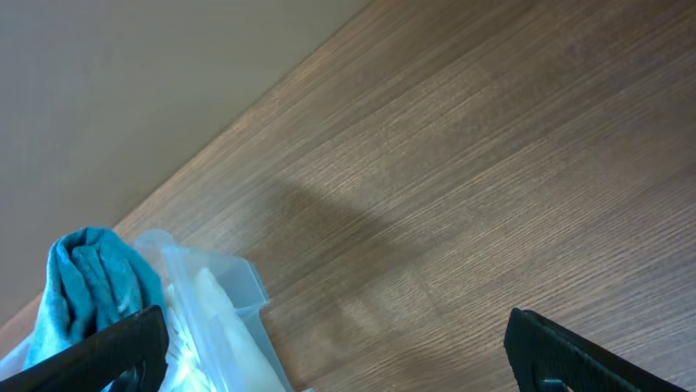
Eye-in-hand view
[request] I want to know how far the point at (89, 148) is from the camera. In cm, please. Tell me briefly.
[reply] Maybe 39.9 centimetres.
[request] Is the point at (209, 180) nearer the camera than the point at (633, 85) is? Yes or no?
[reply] No
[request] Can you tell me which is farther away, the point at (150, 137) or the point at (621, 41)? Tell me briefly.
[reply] The point at (150, 137) sits farther back.
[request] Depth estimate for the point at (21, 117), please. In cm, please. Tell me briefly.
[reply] Roughly 33.1 centimetres from the viewpoint.
